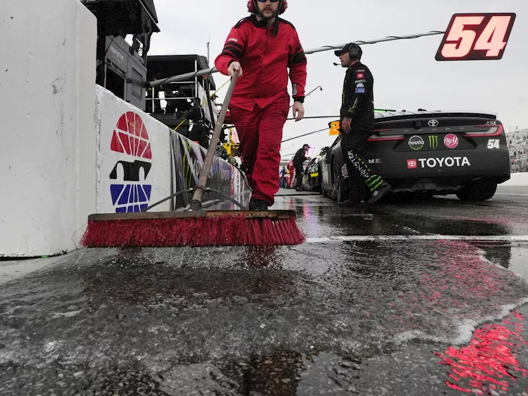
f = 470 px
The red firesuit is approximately 0.59 m in width.
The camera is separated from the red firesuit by 3.93 m.
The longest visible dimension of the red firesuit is 1.51 m.
